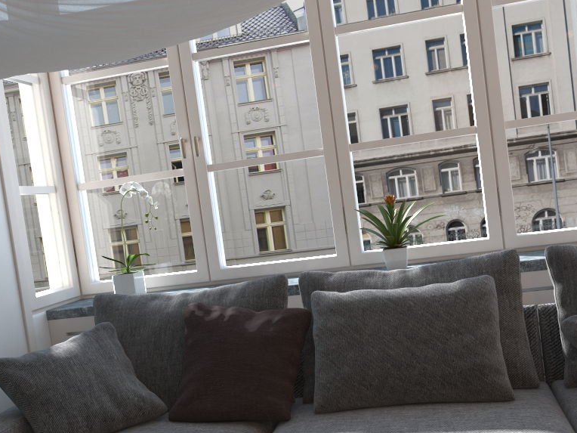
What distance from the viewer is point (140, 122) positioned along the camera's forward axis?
207 feet

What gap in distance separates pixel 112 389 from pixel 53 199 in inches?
770

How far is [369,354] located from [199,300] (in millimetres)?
749

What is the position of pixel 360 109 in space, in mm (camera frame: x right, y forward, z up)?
(6332, 58922, 9389)

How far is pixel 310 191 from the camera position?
59.8 meters

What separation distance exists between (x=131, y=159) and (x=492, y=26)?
206ft

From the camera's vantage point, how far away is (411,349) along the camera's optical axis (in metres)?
2.20

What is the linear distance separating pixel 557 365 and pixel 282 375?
3.24 ft

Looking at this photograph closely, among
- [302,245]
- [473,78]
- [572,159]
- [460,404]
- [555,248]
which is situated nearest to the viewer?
[460,404]

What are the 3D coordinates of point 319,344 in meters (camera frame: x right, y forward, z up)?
(0.11, 2.31, -0.45)

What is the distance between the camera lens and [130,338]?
259 cm

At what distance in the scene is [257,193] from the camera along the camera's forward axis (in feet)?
201

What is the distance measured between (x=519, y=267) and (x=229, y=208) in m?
59.8

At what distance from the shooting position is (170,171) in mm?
3261

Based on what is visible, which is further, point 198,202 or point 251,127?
point 251,127

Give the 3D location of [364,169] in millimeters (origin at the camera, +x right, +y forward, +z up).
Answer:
(6710, 59134, 4124)

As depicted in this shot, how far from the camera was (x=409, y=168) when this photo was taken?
5764cm

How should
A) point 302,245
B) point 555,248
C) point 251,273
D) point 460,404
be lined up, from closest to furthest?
point 460,404, point 555,248, point 251,273, point 302,245

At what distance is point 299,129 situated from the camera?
59778mm

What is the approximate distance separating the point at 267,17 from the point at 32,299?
59.2m

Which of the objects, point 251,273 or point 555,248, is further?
point 251,273

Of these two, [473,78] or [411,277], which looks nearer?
[411,277]

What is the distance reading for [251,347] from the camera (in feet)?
7.70
